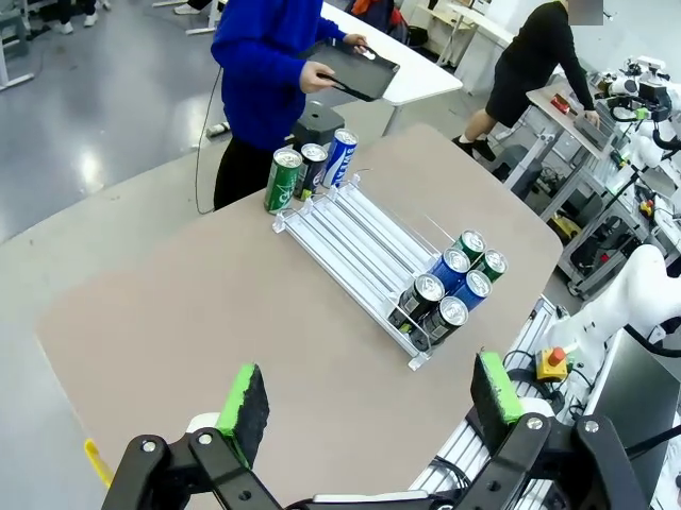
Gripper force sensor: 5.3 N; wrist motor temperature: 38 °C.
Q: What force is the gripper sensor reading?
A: The gripper force sensor is reading 5.3 N.
Q: Checking: how far is the spot at pixel <208, 464> from my camera right now? Measure in feet.
A: About 0.3 ft.
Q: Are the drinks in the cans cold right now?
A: I can't tell how cold the drinks are from a photo.
Q: how far away is the spot at pixel <601, 439> from the camera in this shot
Measure in feet.
A: About 0.3 ft.
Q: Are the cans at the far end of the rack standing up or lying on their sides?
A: Standing upright.
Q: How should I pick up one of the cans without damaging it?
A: Grip it gently around the middle of its sides and lift it straight up, so it doesn't dent or knock its neighbours.
Q: Does the gap between the lens and the spot at pixel <488, 261> exceed 0.9 ft?
A: Yes.
